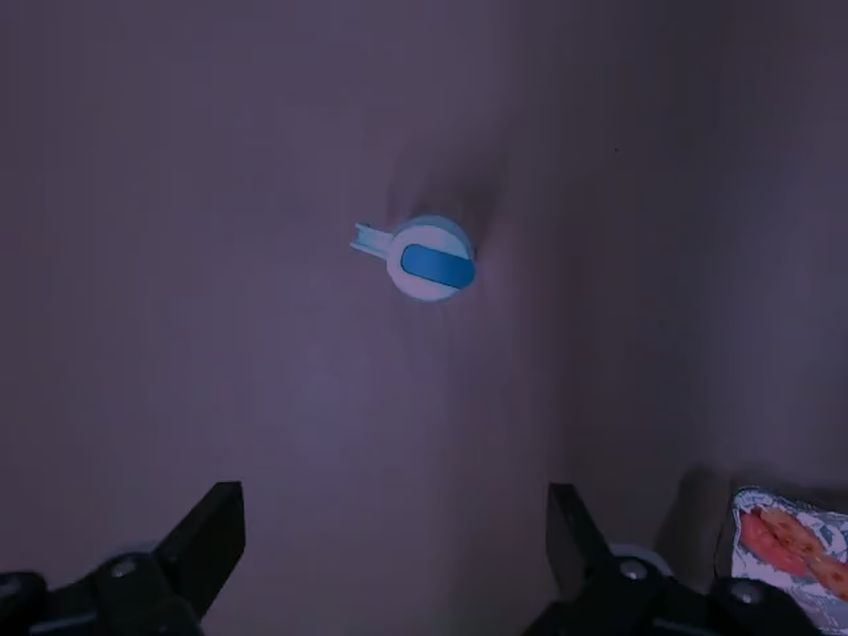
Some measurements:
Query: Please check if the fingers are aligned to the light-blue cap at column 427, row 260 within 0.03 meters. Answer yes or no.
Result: No.
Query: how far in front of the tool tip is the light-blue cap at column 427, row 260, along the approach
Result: 0.218 meters.
